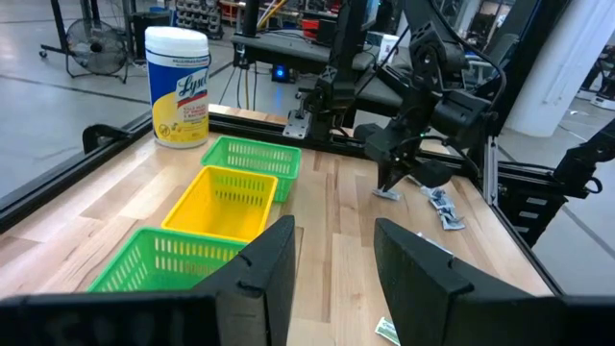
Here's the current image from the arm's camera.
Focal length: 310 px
**I'm trying to figure out if the point at [425, 217] or the point at [474, 178] is closer to the camera. Which? Reply in plain English.**
The point at [425, 217] is closest.

**I'm trying to figure out if the point at [63, 144] or the point at [129, 232] is closer to the camera. Which? Reply in plain English.**
The point at [129, 232] is closest.

**I'm trying to figure out if the point at [451, 193] or the point at [569, 58] is closer to the camera. Which? Reply in plain English.**
The point at [451, 193] is closest.

**What's the as-the-crow-flies distance from the point at [569, 58] to the point at [63, 144]? Reply in plain English.**
Roughly 472.7 centimeters in a straight line.

**How far is the point at [302, 204] from me, looking through this camera? Reply in plain English.**
I'd estimate 52.7 centimeters.

